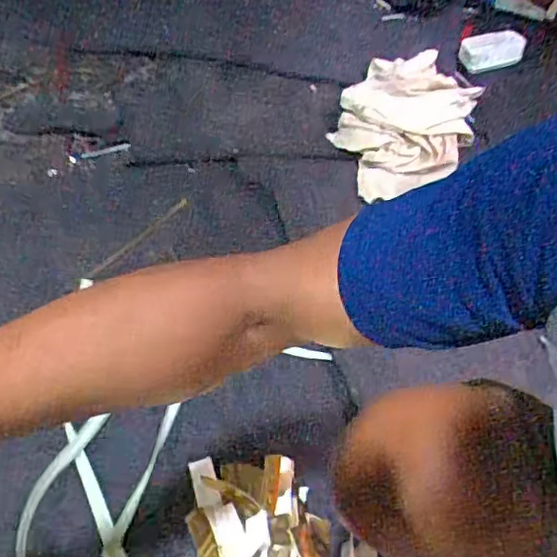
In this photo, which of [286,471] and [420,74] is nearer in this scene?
[286,471]

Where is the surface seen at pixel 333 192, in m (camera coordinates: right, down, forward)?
(0.098, -0.153, 1.038)

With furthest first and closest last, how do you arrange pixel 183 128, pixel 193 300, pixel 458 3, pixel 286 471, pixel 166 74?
pixel 458 3
pixel 183 128
pixel 166 74
pixel 286 471
pixel 193 300

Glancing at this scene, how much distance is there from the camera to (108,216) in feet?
3.25

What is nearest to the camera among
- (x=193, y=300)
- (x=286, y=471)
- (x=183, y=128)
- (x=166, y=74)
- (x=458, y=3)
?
(x=193, y=300)

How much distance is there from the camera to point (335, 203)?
1.04 m

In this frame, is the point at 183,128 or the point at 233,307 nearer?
the point at 233,307

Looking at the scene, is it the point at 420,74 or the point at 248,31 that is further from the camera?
the point at 420,74

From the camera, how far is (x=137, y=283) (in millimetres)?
335

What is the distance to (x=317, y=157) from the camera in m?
1.03

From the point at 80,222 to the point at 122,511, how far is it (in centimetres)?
48.9

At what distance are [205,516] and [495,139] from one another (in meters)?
0.84

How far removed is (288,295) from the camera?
0.35m

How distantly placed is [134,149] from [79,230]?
177 mm

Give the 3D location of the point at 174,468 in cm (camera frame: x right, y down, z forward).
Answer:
(-13.3, 24.3, 74.8)

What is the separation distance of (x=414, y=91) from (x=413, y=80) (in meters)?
0.02

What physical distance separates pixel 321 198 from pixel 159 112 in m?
0.31

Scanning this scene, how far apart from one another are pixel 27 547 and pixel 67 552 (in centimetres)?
4.3

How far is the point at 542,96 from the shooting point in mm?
1107

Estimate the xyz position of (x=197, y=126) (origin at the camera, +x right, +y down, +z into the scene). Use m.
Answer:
(-0.145, -0.271, 1.043)

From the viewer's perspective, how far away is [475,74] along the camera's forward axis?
1.15 metres

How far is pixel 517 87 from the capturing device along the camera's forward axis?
3.628 ft

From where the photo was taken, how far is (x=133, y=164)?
3.440ft
